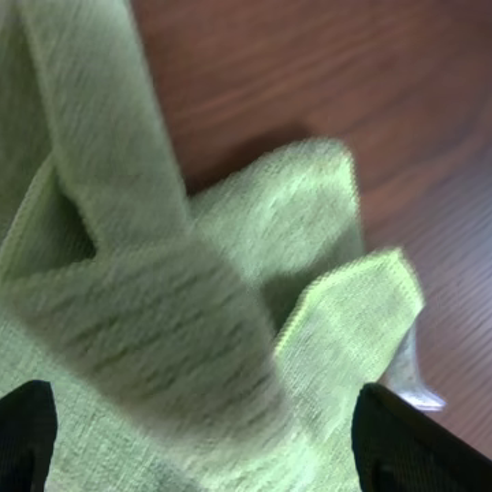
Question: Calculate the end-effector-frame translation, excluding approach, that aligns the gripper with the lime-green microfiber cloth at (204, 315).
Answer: Right 0.002 m, up 0.007 m.

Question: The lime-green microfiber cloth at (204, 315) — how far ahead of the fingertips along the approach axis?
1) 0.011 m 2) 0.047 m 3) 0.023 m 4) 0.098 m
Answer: 3

